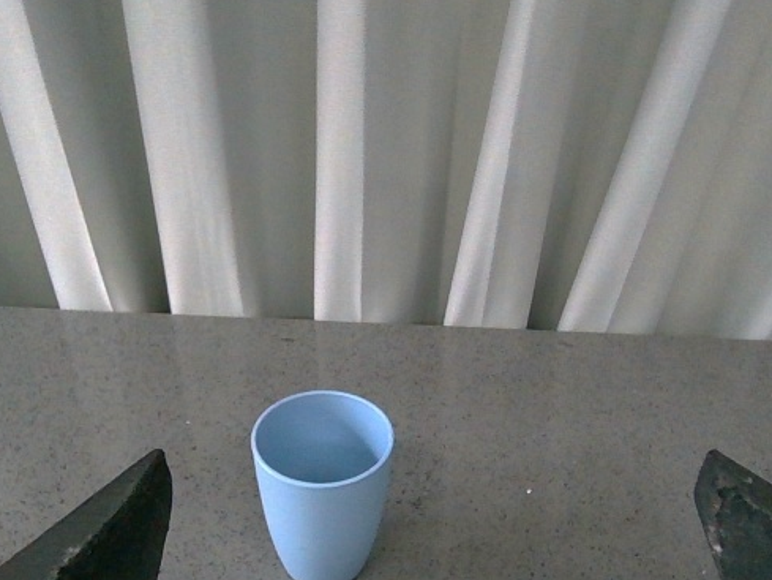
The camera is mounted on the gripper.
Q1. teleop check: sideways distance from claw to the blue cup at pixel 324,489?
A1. Estimate: 30 mm left.

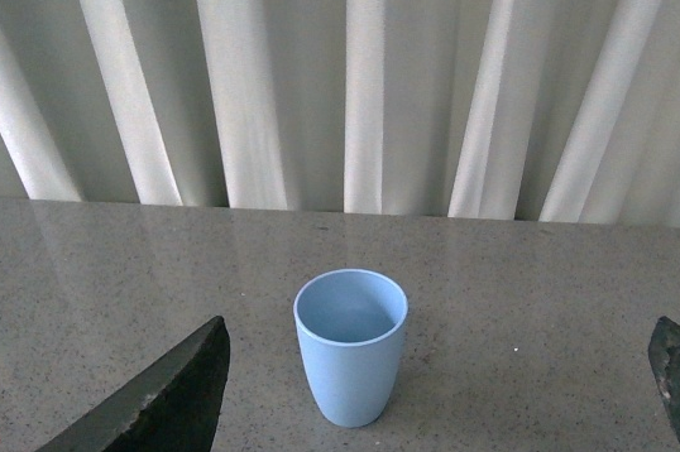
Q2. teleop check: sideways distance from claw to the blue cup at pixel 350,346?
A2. Estimate: 31 mm left.

